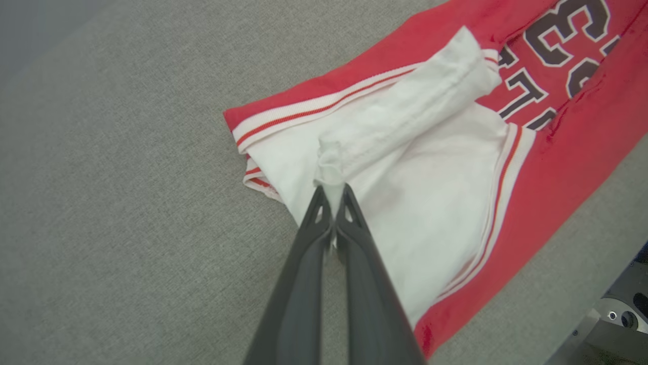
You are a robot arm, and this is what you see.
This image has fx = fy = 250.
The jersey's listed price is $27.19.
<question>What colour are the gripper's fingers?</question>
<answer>Dark grey</answer>
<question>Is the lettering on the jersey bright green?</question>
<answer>No, the lettering is dark with a white outline.</answer>
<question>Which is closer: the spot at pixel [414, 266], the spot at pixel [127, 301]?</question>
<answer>the spot at pixel [414, 266]</answer>
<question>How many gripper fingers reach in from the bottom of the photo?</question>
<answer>There are two gripper fingers.</answer>
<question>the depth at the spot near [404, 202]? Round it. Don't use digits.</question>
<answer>fifteen centimetres</answer>
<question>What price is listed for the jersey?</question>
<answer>The jersey is listed at $27.19.</answer>
